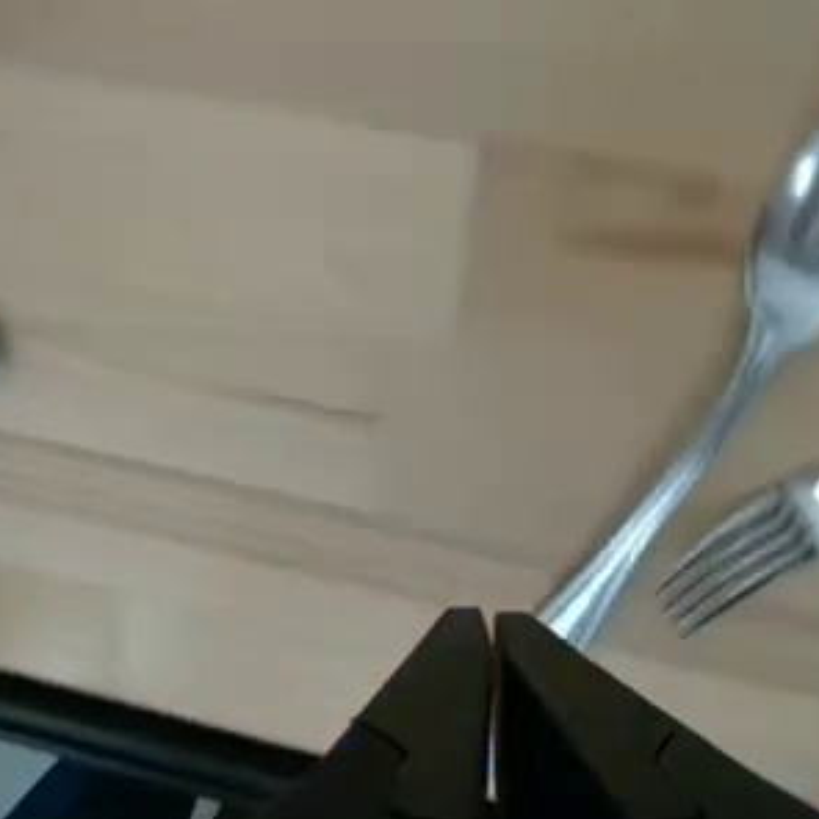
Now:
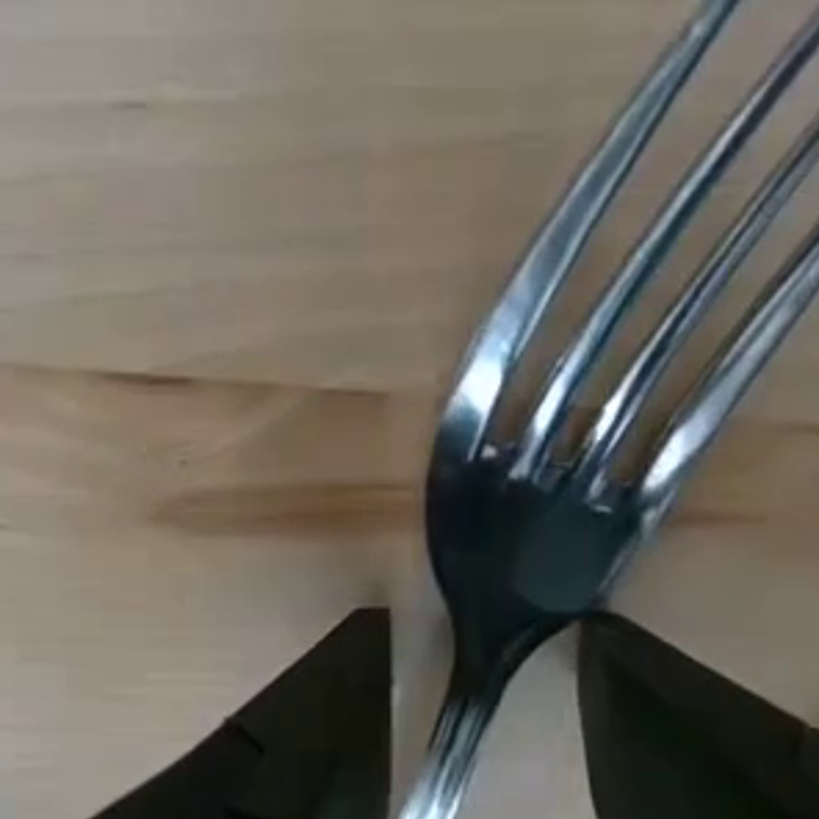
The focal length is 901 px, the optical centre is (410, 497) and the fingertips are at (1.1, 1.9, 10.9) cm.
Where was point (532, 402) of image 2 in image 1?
out of view
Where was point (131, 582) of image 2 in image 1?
[564, 284]
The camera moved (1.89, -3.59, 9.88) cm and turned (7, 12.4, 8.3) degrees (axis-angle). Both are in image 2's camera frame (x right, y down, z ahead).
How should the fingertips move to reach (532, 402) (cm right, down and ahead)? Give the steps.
In image 1: out of view, so can't triangulate
Estimated depth ≈ 10.0 cm
Right of the camera = (x − centre x) × depth / focal length = (532 − 410) × 10.0 / 901 = 1.4 cm
Down from the camera = (y − centre y) × depth / focal length = (402 − 497) × 10.0 / 901 = -1.1 cm
Offset = (right, down, depth) − fingertips = (1.4, -1.1, 10.0) − (1.1, 1.9, 10.9) = (0.3, -3.0, -0.9) cm
Is that point where the fingertips would close? no
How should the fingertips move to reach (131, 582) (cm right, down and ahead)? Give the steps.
In image 1: (564, 284)
Lens distortion: small
Without the rotation = (564, 284) rotated by (-7, -12.4, -8.3) degrees = (343, 394)
Parallax in x = 343 − 131 = 212 px
Pixels from centre = 343 − 410 = -67 px
Depth = (focal length × move right − pixels from centre × move ahead) / parallax = (901 × 1.89 − (-67) × 9.88) / 212 = (1702.89 − (-661.96)) / 212 = 2364.85 / 212 = 11.2 cm
Right of the camera = (x − centre x) × depth / focal length = (131 − 410) × 11.2 / 901 = -3.5 cm
Down from the camera = (y − centre y) × depth / focal length = (582 − 497) × 11.2 / 901 = 1.1 cm
Offset = (right, down, depth) − fingertips = (-3.5, 1.1, 11.2) − (1.1, 1.9, 10.9) = (-4.6, -0.8, 0.3) cm
Is that point where the fingertips would close? maybe
